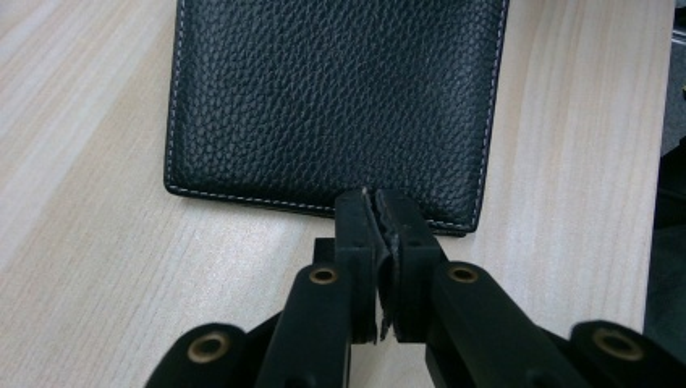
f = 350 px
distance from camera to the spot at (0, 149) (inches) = 4.7
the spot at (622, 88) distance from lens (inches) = 5.5
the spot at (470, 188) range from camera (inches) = 4.4
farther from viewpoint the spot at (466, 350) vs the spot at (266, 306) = spot at (266, 306)
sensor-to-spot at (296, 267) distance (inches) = 4.4
